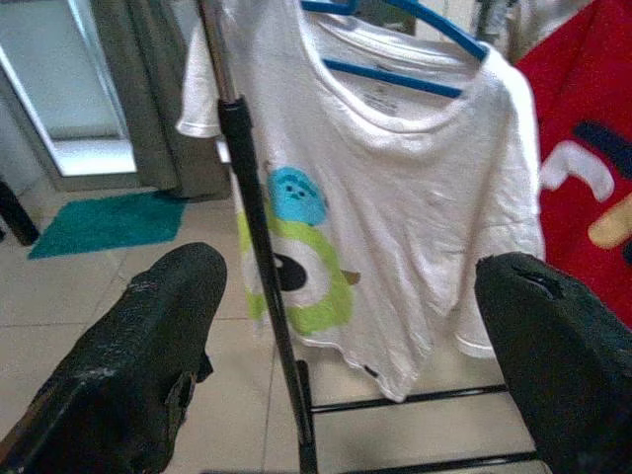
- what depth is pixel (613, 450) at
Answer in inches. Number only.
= 2.4
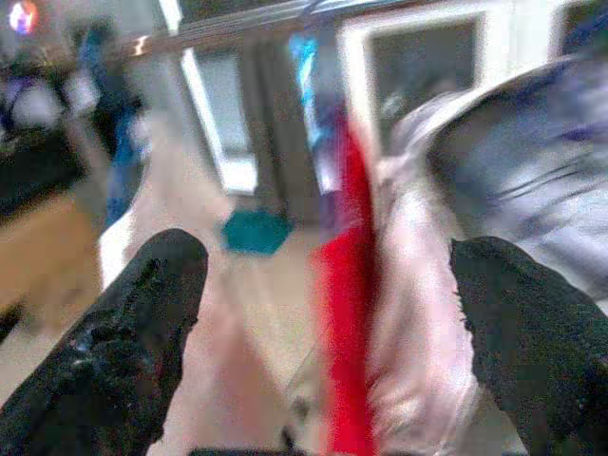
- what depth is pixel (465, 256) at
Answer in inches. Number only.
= 3.8
